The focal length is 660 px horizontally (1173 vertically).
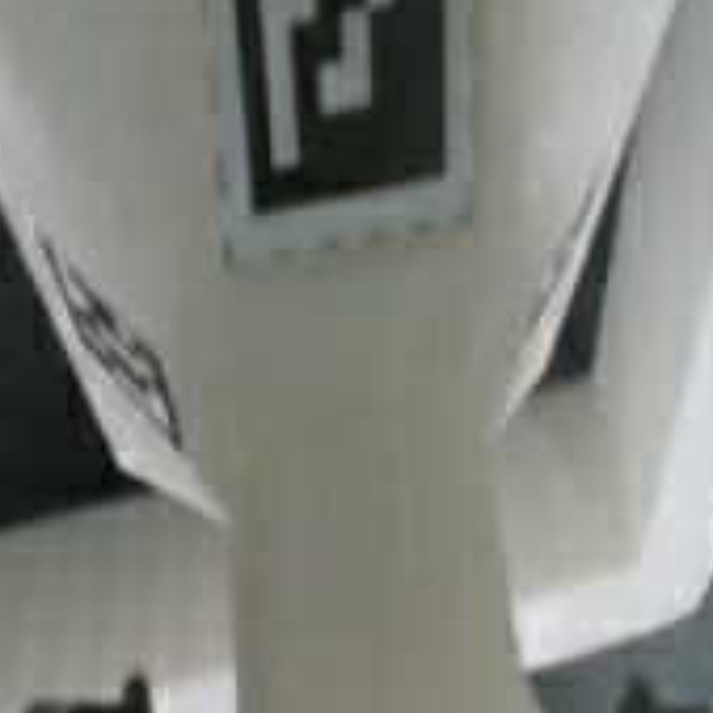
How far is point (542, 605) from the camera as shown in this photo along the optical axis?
146 millimetres

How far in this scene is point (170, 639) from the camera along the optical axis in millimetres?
145

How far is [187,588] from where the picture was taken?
0.486ft

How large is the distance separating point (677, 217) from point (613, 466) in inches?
1.61

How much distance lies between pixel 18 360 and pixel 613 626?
0.137 meters

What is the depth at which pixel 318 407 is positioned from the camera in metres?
0.073

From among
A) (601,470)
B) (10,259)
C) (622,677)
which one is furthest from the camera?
(622,677)

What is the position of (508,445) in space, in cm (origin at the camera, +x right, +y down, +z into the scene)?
(3.5, 1.2, 15.5)

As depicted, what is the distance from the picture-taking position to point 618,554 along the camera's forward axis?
0.148 metres

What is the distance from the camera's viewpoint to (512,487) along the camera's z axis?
153mm

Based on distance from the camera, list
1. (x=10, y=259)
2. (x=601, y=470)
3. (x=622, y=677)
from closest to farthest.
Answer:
1. (x=10, y=259)
2. (x=601, y=470)
3. (x=622, y=677)

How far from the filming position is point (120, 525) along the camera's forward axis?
15.6cm

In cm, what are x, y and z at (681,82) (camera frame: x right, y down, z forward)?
(5.6, -2.7, 11.8)

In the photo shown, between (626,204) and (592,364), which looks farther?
(592,364)

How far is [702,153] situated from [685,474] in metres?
0.041

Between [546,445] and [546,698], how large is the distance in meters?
0.116

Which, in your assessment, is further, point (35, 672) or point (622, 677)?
point (622, 677)

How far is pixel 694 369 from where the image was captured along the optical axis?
0.411 feet

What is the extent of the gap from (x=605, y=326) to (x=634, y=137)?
0.028 metres

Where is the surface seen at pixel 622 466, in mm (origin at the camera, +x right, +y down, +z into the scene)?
(60, 14, 151)

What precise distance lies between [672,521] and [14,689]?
0.144 meters

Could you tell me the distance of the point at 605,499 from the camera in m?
0.151
